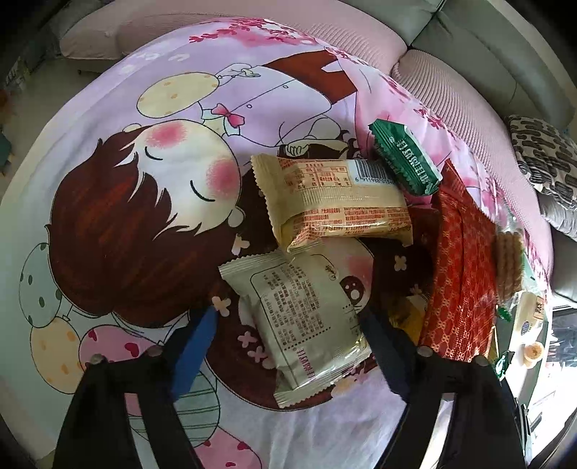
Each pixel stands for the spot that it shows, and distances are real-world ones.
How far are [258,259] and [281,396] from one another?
0.076m

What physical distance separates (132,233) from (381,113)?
0.234 metres

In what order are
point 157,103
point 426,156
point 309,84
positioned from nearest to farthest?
point 426,156 < point 157,103 < point 309,84

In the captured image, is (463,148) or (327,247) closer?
(327,247)

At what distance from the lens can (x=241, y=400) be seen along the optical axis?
0.340 ft

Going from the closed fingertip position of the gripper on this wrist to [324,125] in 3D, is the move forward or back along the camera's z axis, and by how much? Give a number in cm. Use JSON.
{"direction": "forward", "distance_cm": 2.1}

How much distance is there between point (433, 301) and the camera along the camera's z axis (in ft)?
0.294

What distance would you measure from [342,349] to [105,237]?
0.152 meters

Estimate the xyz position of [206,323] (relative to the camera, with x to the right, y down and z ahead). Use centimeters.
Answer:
(-3.9, 3.6, 9.6)

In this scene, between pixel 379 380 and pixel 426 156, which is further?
pixel 379 380

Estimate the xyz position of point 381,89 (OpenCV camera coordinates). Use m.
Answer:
(0.110, -0.187, 0.194)

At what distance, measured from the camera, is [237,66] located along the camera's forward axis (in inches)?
5.82

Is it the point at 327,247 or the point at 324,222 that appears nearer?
the point at 324,222

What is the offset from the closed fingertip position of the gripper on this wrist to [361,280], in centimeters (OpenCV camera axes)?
(4.9, -1.4, 0.8)

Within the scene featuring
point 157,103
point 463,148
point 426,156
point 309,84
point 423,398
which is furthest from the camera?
point 463,148

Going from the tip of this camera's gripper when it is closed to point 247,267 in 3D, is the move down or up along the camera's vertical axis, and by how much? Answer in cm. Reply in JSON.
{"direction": "up", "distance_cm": 2.4}

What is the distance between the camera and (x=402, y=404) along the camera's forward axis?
123 millimetres

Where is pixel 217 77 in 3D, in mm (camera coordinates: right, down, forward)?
(-59, -143, 139)

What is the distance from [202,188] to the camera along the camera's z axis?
124mm

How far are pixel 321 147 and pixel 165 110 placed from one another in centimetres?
12.1

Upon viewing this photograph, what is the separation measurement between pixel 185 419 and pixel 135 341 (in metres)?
0.055

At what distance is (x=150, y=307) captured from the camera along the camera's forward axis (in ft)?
0.340

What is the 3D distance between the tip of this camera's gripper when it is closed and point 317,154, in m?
0.104

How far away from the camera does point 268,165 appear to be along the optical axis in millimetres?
118

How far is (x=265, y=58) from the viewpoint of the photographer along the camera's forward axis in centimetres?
16.0

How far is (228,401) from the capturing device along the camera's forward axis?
102 millimetres

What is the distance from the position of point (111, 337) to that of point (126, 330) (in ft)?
0.042
